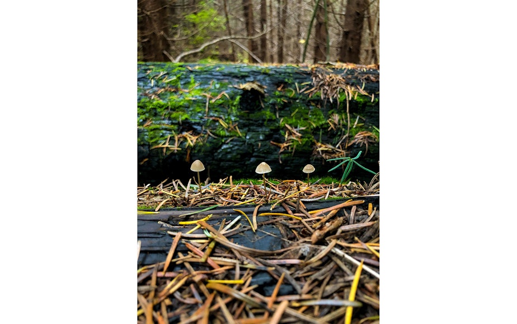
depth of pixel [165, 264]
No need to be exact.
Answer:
Pixel [165, 264] sits about 18 cm away.
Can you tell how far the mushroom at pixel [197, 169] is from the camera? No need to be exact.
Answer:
Roughly 23 cm.
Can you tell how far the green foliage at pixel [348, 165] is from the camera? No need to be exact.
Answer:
It's about 23 cm away.
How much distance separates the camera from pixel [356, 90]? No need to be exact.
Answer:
I'd estimate 25 cm.
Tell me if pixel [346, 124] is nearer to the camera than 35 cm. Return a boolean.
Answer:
true
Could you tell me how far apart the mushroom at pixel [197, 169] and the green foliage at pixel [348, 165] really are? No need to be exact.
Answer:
approx 11 cm
